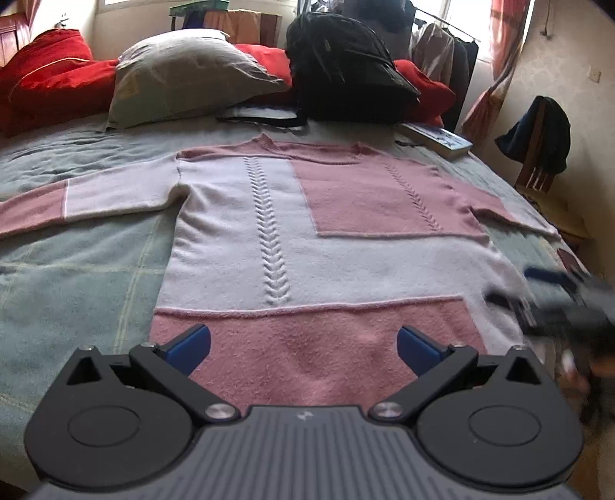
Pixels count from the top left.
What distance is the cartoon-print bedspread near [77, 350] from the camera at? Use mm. not in the image
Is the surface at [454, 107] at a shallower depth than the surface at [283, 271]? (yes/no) no
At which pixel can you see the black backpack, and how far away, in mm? [346, 65], 572 mm
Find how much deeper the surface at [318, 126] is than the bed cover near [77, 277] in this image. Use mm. 426
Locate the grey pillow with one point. [185, 77]
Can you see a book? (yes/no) yes
